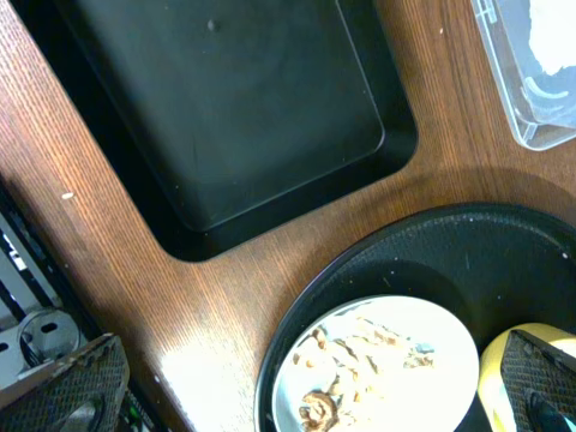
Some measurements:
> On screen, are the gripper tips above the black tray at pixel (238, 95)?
No.
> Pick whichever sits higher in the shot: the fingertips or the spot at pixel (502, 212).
The spot at pixel (502, 212).
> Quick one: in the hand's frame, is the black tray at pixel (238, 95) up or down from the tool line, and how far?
Up: 28 millimeters.
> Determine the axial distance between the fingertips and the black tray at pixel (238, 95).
About 214 millimeters.
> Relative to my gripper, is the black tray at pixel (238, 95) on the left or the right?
Left.
